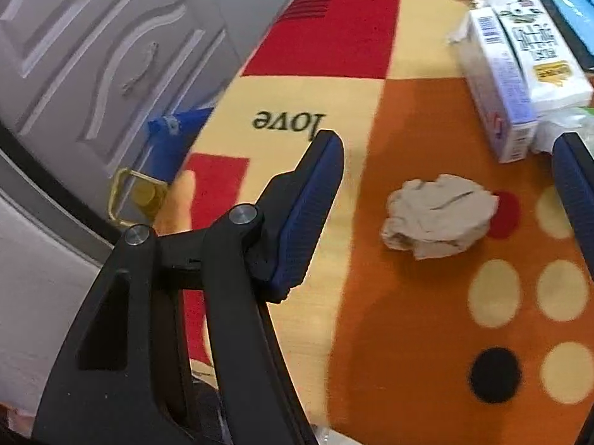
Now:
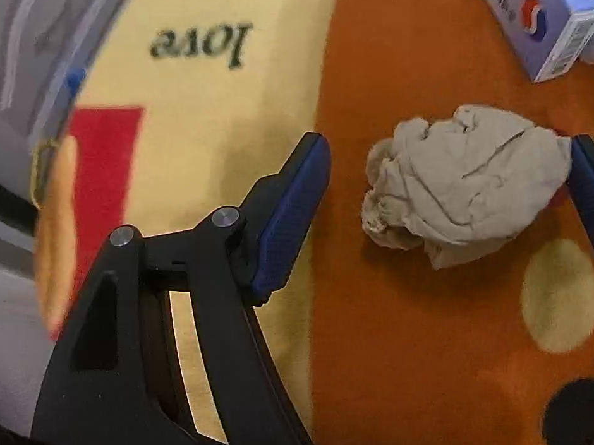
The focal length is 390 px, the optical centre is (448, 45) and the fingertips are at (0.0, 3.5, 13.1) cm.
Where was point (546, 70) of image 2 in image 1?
[506, 156]
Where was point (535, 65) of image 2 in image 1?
[499, 153]
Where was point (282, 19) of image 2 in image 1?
[343, 113]
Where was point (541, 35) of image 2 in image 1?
[501, 135]
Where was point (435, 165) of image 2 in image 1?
[419, 202]
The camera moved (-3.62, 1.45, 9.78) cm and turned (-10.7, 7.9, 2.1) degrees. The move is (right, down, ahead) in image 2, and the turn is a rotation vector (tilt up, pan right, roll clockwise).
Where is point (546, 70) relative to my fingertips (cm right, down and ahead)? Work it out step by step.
In image 1: (506, 156)
Lens distortion: small
With the camera's turn undone = (506, 156) rotated by (10.7, -7.9, -2.1) degrees = (453, 78)
Parallax in x = 453 - 546 = -93 px
Pixels from centre = 453 - 448 = 5 px
Depth = (focal length * move right - pixels from centre * move ahead) / parallax = (390 * (-3.62) - 5 * 9.78) / (-93) = (-1411.8 - 48.9) / (-93) = -1460.7 / (-93) = 15.7 cm
Right of the camera = (x - centre x) * depth / focal length = (546 - 448) * 15.7 / 390 = 3.9 cm
Down from the camera = (y - centre y) * depth / focal length = (70 - 45) * 15.7 / 390 = 1.0 cm
From the fingertips = (right, down, depth) - fingertips = (3.9, 1.0, 15.7) - (0.0, 3.5, 13.1) = (3.9, -2.5, 2.6) cm
Between the fingers? no
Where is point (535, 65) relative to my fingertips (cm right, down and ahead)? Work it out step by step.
In image 1: (499, 153)
Lens distortion: small
With the camera's turn undone = (499, 153) rotated by (10.7, -7.9, -2.1) degrees = (446, 76)
Parallax in x = 446 - 535 = -89 px
Pixels from centre = 446 - 448 = -2 px
Depth = (focal length * move right - pixels from centre * move ahead) / parallax = (390 * (-3.62) - (-2) * 9.78) / (-89) = (-1411.8 - (-19.56)) / (-89) = -1392.24 / (-89) = 15.6 cm
Right of the camera = (x - centre x) * depth / focal length = (535 - 448) * 15.6 / 390 = 3.5 cm
Down from the camera = (y - centre y) * depth / focal length = (65 - 45) * 15.6 / 390 = 0.8 cm
From the fingertips = (right, down, depth) - fingertips = (3.5, 0.8, 15.6) - (0.0, 3.5, 13.1) = (3.5, -2.7, 2.5) cm
Between the fingers? no
